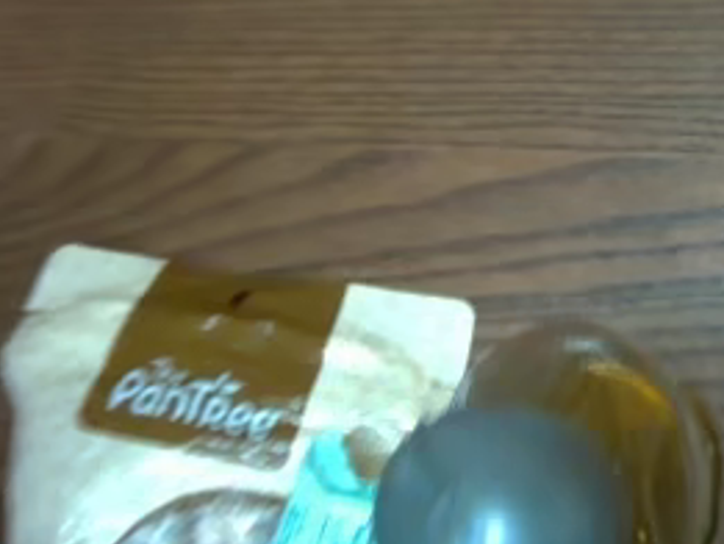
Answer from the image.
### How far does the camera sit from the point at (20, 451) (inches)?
11.7 inches

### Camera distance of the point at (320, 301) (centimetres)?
30.1 centimetres

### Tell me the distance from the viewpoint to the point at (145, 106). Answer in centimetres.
35.5 centimetres

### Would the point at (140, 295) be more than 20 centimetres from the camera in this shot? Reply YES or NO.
YES

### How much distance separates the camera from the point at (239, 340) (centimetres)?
29.6 centimetres

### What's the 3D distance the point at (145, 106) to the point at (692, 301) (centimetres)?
21.6 centimetres

